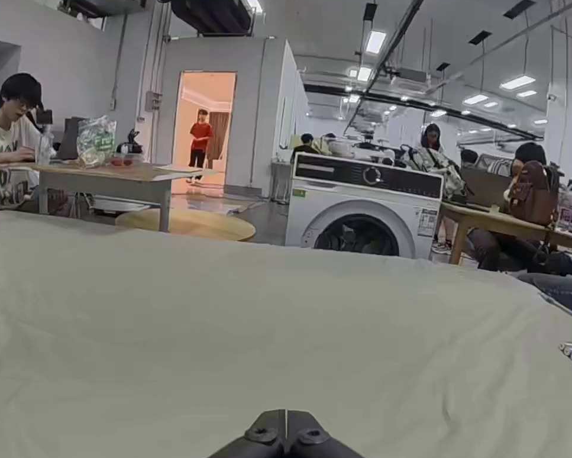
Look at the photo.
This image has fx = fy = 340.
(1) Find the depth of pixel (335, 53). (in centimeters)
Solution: ~689.5 centimeters
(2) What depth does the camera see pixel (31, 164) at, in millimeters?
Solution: ~1165 millimeters
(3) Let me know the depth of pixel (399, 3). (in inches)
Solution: ~234.9 inches
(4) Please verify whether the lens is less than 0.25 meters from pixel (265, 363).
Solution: no
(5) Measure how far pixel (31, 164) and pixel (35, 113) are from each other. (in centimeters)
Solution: ~249.2 centimeters
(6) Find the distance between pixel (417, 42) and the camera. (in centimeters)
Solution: ~677.2 centimeters
